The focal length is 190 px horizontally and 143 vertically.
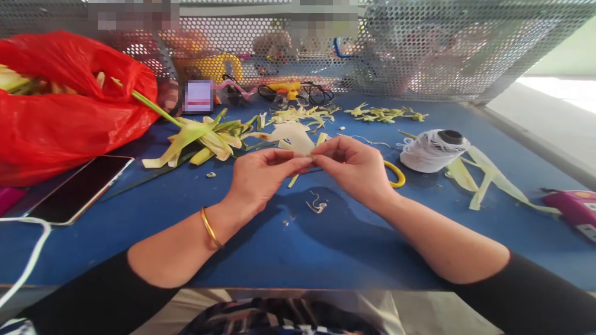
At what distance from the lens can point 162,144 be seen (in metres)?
0.39

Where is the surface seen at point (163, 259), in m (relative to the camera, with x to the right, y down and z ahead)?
(-0.129, 0.118, 0.173)

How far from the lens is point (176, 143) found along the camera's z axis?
13.62 inches

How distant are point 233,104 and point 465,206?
57.6 centimetres

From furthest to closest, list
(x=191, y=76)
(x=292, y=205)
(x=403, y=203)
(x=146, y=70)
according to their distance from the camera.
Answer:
(x=191, y=76) → (x=146, y=70) → (x=292, y=205) → (x=403, y=203)

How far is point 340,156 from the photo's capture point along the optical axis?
10.50 inches

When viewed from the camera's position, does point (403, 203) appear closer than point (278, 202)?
Yes

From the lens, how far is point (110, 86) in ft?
1.10

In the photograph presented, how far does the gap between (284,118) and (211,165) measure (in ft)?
0.79

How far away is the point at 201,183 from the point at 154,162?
11.4cm

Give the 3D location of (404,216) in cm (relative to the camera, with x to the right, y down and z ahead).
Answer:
(11.4, 7.0, 21.9)

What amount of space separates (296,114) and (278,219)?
35.4cm

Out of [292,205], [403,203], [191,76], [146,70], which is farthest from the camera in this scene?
[191,76]

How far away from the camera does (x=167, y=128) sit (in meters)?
0.43

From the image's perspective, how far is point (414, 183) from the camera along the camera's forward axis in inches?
14.16

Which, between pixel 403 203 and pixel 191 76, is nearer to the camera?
pixel 403 203

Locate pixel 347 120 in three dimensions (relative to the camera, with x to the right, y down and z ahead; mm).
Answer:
(126, -163, 495)

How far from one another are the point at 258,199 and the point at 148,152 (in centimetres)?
33.0

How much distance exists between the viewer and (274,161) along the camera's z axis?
26.4cm

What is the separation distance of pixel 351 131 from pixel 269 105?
256mm

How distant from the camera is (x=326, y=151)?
0.26 m

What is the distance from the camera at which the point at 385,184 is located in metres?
0.23
